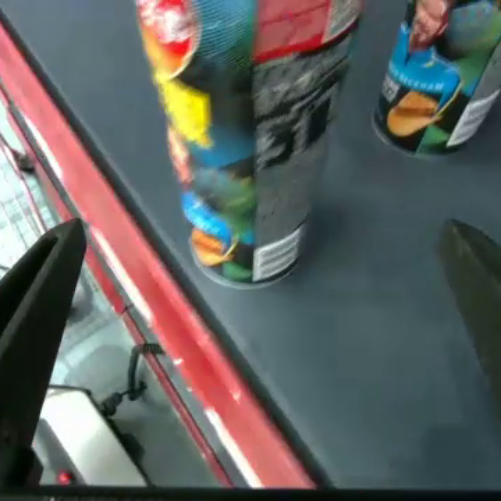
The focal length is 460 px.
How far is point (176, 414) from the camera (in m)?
1.08
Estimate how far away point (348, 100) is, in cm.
33.4
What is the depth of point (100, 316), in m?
1.25
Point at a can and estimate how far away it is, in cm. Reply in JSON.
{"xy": [465, 36], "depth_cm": 22.6}
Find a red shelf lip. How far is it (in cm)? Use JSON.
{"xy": [270, 465], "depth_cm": 22.5}
